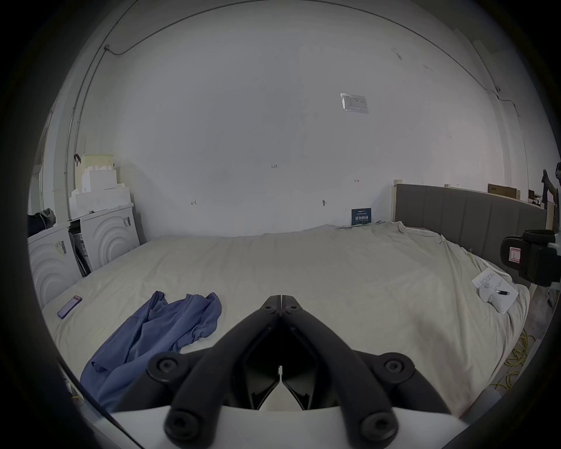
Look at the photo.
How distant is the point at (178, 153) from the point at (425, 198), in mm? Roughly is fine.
1764 millimetres.
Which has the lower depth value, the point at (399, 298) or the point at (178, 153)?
The point at (399, 298).
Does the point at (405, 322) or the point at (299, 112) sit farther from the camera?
The point at (299, 112).
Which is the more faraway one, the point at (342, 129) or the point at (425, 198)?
The point at (342, 129).
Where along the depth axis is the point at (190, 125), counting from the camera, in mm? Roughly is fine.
1017 millimetres.
